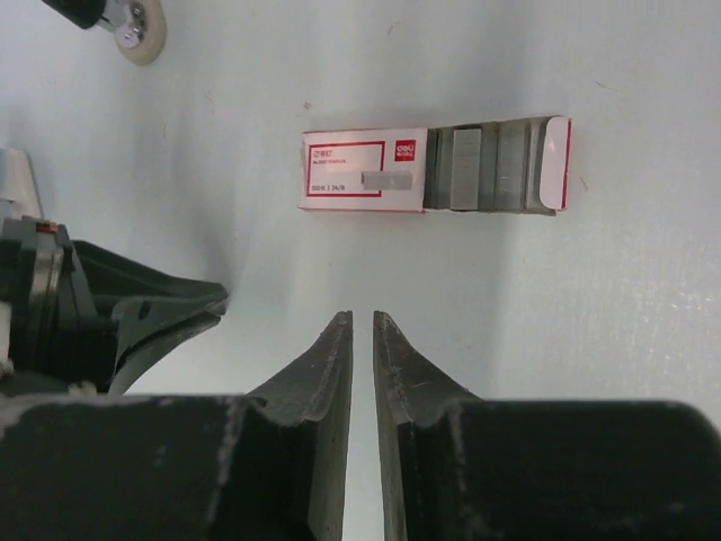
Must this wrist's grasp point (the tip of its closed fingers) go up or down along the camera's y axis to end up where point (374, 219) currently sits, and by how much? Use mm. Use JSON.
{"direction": "up", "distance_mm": 44}

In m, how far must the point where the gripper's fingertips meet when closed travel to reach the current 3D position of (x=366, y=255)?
0.08

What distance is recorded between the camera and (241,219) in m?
0.26

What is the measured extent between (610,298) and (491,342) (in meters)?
0.05

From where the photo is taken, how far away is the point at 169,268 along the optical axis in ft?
0.92

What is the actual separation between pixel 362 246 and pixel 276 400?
155 millimetres

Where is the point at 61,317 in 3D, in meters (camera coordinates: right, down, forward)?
(-0.120, 0.017, 0.171)

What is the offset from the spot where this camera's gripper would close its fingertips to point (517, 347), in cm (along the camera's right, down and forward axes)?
(7.0, 1.6, 4.9)

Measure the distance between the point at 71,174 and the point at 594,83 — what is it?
0.34 meters

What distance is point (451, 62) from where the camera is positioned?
8.04 inches

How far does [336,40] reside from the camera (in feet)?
0.75

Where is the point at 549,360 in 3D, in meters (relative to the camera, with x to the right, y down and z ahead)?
(0.081, 0.038, 0.194)

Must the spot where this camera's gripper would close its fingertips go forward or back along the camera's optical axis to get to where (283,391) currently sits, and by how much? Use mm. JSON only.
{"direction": "back", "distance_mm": 67}

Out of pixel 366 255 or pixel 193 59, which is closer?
pixel 366 255

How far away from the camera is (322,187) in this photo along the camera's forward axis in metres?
0.22

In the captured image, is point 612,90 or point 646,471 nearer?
point 646,471

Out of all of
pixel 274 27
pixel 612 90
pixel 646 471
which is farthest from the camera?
pixel 274 27

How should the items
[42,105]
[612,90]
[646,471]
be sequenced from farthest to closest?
1. [42,105]
2. [612,90]
3. [646,471]

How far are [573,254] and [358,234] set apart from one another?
0.10 m

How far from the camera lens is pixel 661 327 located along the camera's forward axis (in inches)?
6.94

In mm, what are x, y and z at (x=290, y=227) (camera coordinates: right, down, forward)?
(-42, -26, 243)

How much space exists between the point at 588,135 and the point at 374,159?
0.09 metres

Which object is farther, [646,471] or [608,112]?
[608,112]

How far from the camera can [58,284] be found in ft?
0.57

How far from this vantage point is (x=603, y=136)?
181 mm

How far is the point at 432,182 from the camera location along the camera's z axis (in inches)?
7.94

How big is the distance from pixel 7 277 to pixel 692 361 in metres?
0.27
